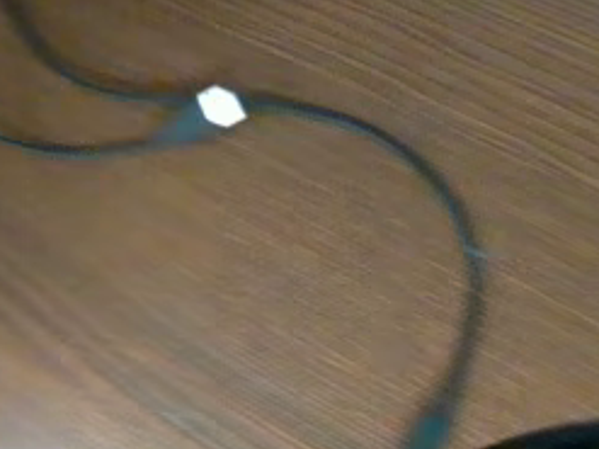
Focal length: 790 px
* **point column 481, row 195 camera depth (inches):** 12.3
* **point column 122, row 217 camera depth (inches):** 14.3
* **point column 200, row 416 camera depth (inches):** 12.8
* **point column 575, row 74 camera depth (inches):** 12.4
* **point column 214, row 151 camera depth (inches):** 14.0
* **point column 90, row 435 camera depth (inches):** 13.4
